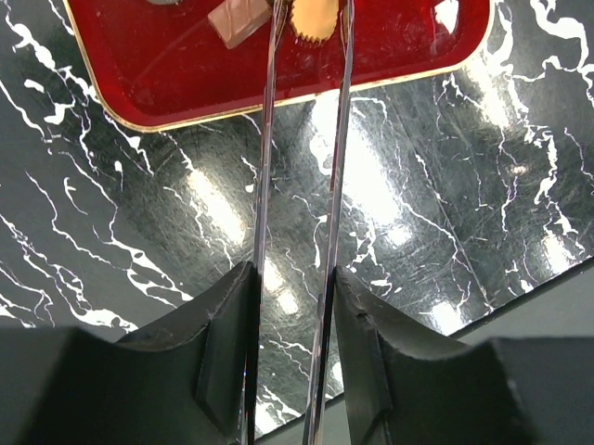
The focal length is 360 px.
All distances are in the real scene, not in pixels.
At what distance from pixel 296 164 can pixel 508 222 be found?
0.556 feet

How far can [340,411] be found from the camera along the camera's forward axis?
32.2 centimetres

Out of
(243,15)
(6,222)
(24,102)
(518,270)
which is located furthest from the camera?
(518,270)

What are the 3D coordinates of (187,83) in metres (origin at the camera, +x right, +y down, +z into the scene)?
(-0.071, -0.091, 0.230)

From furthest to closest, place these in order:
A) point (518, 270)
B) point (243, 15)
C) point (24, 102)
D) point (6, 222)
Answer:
point (518, 270), point (6, 222), point (24, 102), point (243, 15)

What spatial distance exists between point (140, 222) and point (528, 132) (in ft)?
0.935

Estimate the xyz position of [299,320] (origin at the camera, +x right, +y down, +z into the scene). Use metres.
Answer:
(0.001, 0.076, 0.292)

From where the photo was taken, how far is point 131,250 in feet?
0.870

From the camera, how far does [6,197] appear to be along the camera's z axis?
24.7 centimetres

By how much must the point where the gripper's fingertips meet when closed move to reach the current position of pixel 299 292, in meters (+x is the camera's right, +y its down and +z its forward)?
(0.003, 0.033, 0.135)

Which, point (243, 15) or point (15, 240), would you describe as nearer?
point (243, 15)

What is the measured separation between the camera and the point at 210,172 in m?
0.251

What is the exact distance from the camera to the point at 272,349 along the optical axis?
0.982 feet

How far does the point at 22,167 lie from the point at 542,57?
1.174 ft

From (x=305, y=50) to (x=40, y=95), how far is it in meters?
0.172

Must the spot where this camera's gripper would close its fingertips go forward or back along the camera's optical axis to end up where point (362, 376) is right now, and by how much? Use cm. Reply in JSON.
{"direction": "back", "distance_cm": 6.7}

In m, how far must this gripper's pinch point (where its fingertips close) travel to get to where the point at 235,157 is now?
0.127

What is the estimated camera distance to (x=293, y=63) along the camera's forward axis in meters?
0.230

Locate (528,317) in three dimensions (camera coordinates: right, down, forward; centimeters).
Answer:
(19.5, 7.8, 30.4)

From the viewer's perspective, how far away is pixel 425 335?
77 mm

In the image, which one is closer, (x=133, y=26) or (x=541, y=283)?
(x=133, y=26)

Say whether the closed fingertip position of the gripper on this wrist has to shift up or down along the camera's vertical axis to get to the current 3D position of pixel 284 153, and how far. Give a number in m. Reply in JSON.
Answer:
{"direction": "up", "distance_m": 0.069}

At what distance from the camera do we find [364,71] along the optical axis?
0.234 meters

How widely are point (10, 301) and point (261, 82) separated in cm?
24.9

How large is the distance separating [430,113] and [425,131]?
0.012 metres

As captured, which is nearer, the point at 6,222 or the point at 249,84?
the point at 249,84

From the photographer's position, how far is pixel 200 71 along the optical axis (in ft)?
0.748
